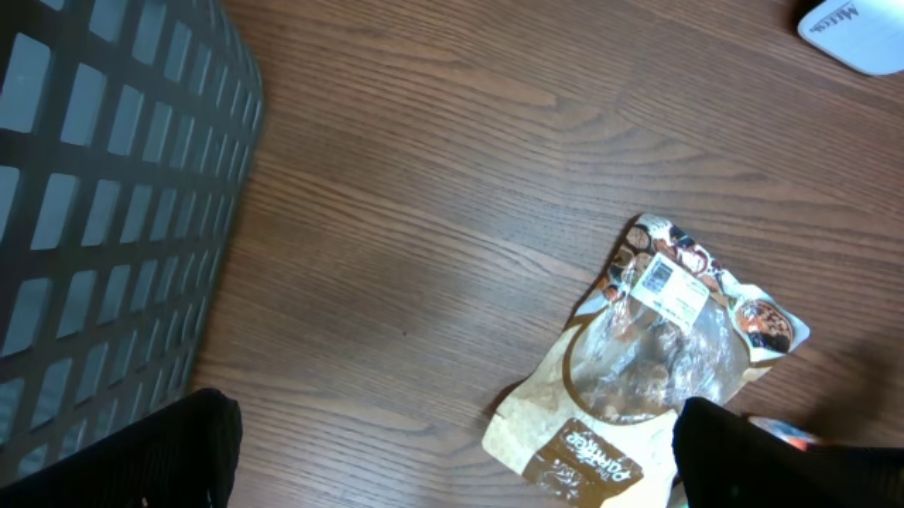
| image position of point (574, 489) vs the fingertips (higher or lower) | lower |
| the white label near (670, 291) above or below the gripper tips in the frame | above |
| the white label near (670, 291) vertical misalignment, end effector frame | 104 millimeters down |
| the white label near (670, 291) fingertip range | 299 millimeters |
